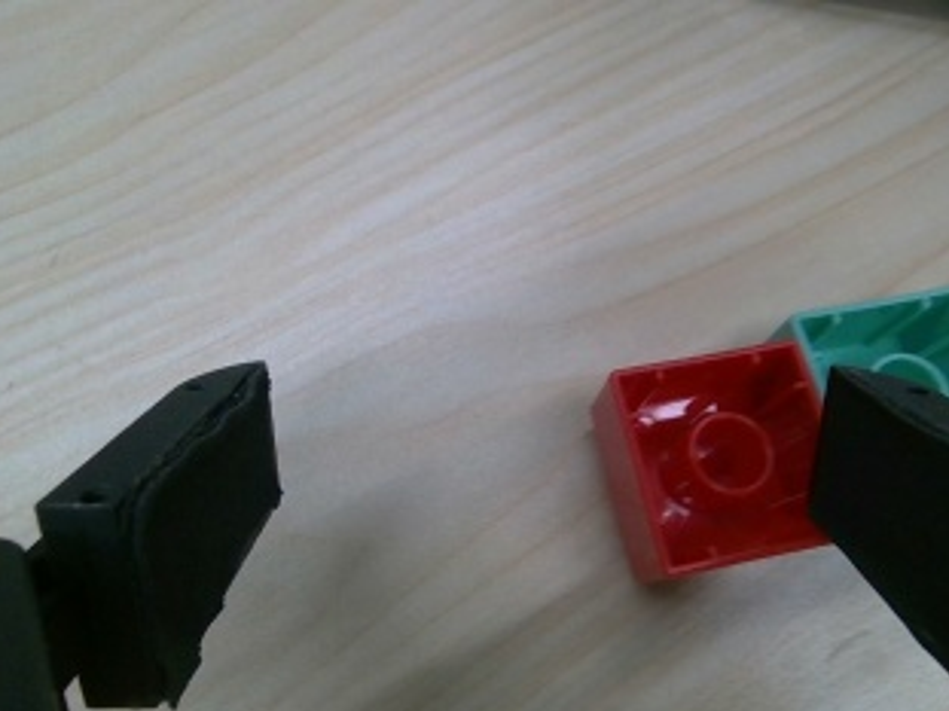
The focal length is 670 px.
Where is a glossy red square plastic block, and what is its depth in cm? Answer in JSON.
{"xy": [706, 419], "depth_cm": 10.4}
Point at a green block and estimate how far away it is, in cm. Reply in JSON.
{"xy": [913, 337], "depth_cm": 11.4}
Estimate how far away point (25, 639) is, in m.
0.05
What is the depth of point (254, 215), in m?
0.14
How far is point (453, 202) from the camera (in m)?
0.14
